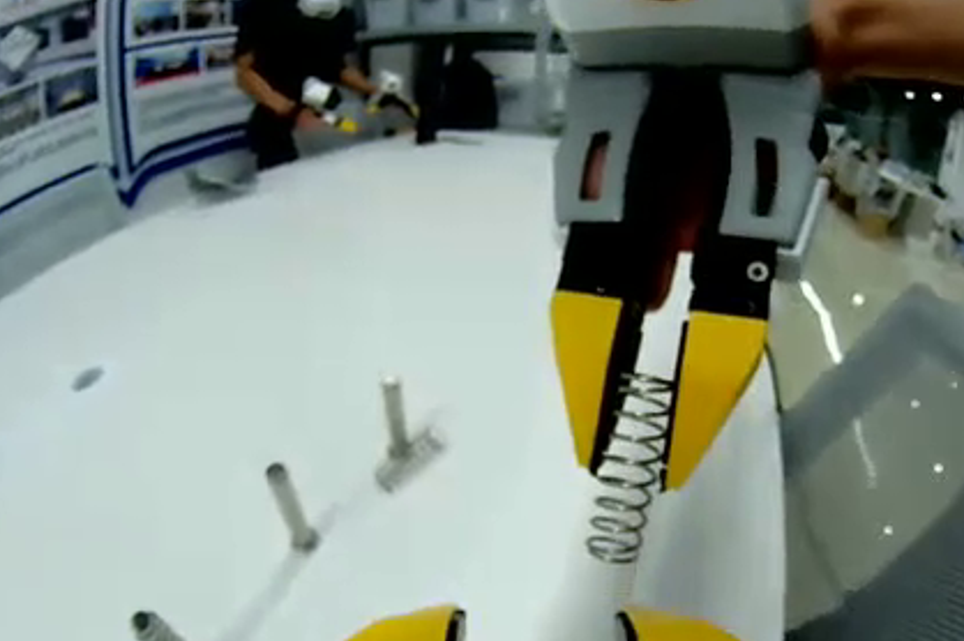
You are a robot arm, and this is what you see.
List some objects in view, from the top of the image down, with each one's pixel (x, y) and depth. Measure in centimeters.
storage shelf: [517, 35]; 201.2 cm
metal cylinder: [393, 400]; 27.7 cm
metal cylinder: [303, 536]; 23.2 cm

